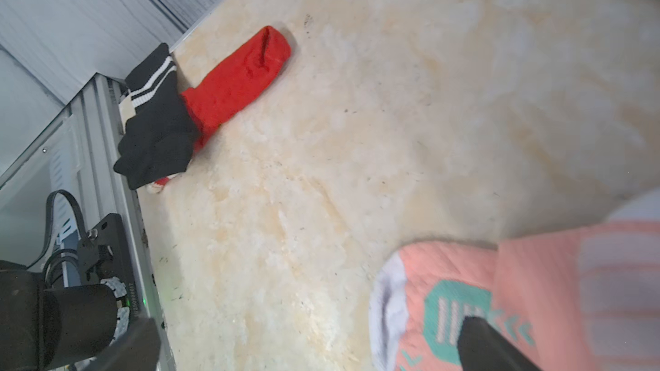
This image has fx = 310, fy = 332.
**Question:** Tell me whether the salmon-pink sock at (x=590, y=285) sits left of the fingers.
**Answer:** no

**Question:** How much further along its pointing direction must the tool tip go to reach the level of the salmon-pink sock at (x=590, y=285), in cm? Number only.
**Answer:** 3.6

